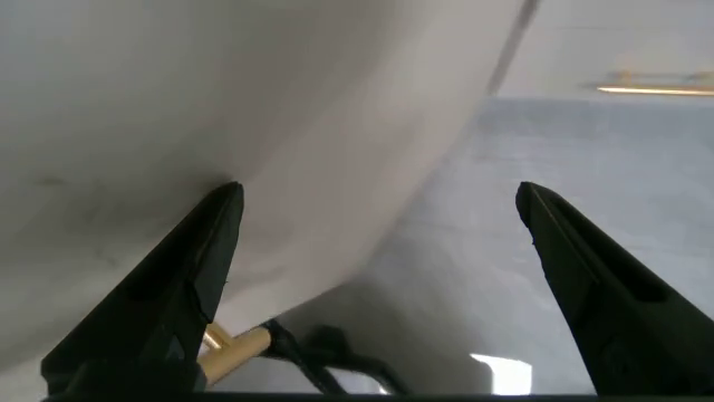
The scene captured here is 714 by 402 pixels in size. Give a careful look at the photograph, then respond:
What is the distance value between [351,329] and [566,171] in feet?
1.73

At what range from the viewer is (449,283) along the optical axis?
2.342 feet

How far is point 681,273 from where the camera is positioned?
0.64 metres

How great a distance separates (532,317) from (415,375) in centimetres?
25.6

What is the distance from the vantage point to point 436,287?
719 mm

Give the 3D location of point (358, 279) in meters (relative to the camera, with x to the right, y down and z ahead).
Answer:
(0.006, 0.161, 0.756)

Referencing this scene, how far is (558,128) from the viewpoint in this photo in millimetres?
698

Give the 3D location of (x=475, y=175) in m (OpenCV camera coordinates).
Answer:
(0.237, -0.051, 0.721)

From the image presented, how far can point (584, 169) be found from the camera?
2.234ft

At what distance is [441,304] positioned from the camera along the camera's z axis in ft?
2.35

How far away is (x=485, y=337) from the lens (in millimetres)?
697

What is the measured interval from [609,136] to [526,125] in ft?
0.48

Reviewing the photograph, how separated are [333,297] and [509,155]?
1.495ft

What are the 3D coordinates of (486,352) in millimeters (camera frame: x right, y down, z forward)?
(254, 291, 706)

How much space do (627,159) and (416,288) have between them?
0.46 m

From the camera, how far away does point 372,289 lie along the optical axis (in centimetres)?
74.6

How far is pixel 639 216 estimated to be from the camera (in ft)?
2.15

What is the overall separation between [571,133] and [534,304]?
331mm
